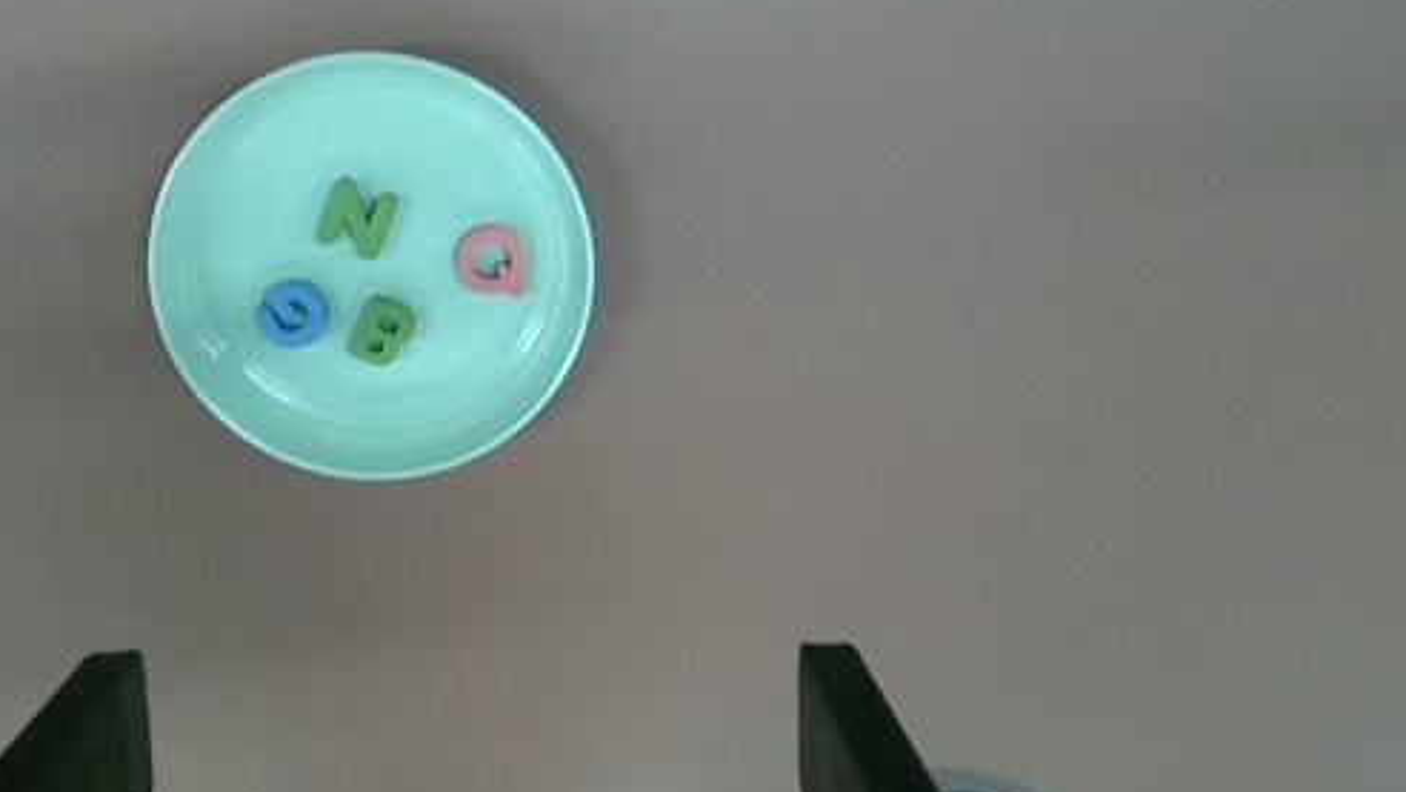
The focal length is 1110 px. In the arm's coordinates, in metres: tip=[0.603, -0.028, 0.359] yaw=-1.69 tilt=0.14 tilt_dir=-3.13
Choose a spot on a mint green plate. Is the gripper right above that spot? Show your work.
Mint green plate: at (352, 401)
Spot straight below the gripper: (499, 196)
Error right in the picture ≈ -0.073 m
Error up in the picture ≈ -0.098 m
Picture right, in the arm's axes = (cos(yaw), sin(yaw)) = (cos(-1.69), sin(-1.69)) = (-0.119, -0.993)
Picture up, in the arm's axes = (-sin(yaw), cos(yaw)) = (0.993, -0.119)
Move = error right × picture right + error up × picture up = -0.073 × (-0.119, -0.993) + (-0.098) × (0.993, -0.119) = (-0.089, 0.084) m
New position = tip + move = (0.603, -0.028) + (-0.089, 0.084) = (0.514, 0.056) m
Distance to move = √((-0.089)² + 0.084²) = 0.122 m
Lined up (within 0.02 m)? 0.122 ≥ 0.02, so no
